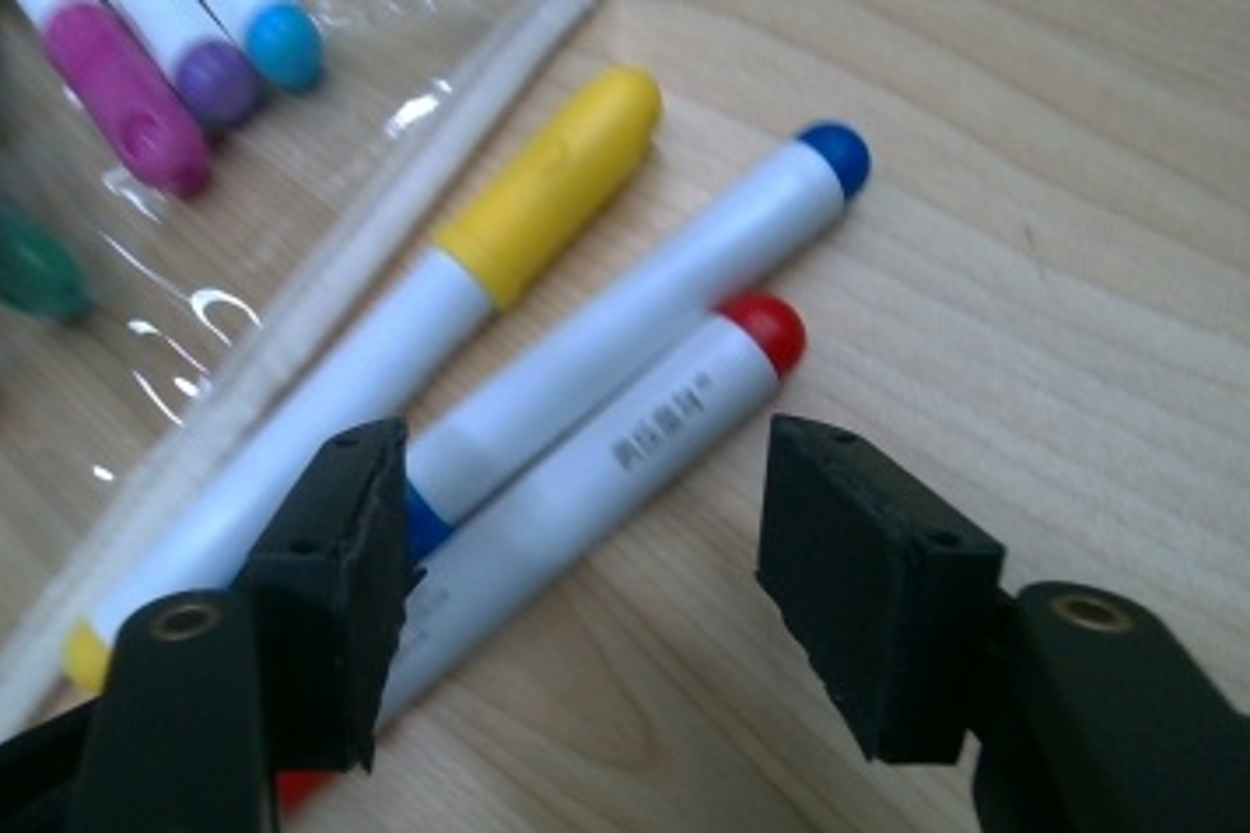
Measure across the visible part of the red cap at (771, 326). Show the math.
Actual span ≈ 1.2 cm
Edge pixels: (743, 296), (798, 354)
Apparent span = √((798 - 743)² + (354 - 296)²) = 80 px
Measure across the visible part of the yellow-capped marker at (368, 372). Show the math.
Actual span ≈ 13.5 cm
Edge pixels: (68, 673), (657, 84)
Apparent span = √((657 - 68)² + (673 - 84)²) = 833 px
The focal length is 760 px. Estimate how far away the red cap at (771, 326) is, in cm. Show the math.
Distance from the camera = focal length · actual span / apparent span = 760 · 1.2 / 80 = 11.4 cm
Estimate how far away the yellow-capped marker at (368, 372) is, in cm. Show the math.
Distance from the camera = focal length · actual span / apparent span = 760 · 13.5 / 833 = 12.3 cm
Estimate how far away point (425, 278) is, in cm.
12.4
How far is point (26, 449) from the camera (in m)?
0.14
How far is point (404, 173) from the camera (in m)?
0.14
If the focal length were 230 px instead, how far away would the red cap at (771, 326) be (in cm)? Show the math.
Distance from the camera = focal length · actual span / apparent span = 230 · 1.2 / 80 = 3.5 cm
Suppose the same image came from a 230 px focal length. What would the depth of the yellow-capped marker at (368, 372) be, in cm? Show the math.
Distance from the camera = focal length · actual span / apparent span = 230 · 13.5 / 833 = 3.7 cm
